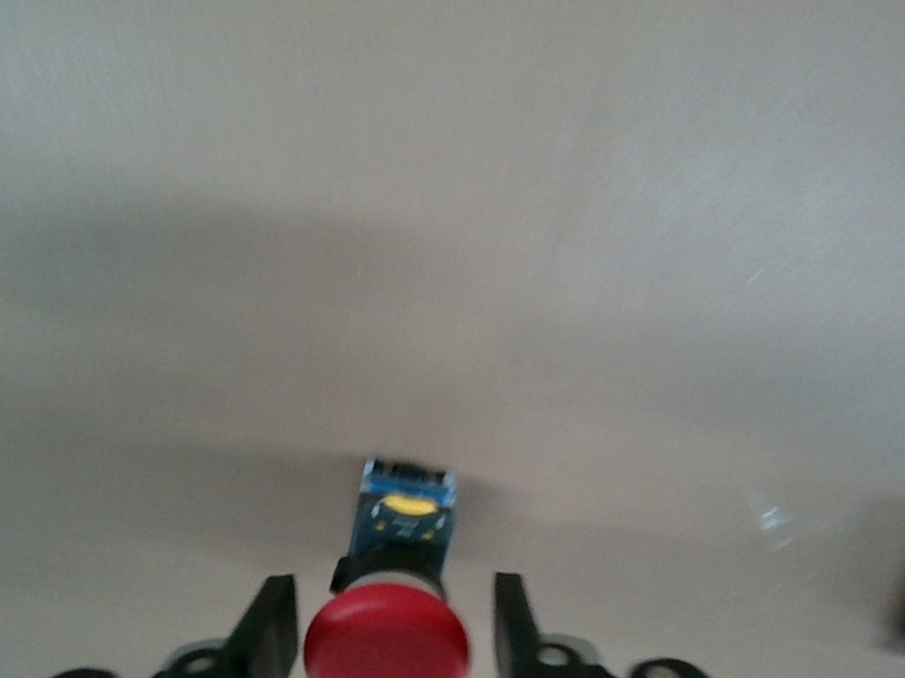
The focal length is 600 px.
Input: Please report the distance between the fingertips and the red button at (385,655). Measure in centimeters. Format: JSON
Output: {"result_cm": 2.4}
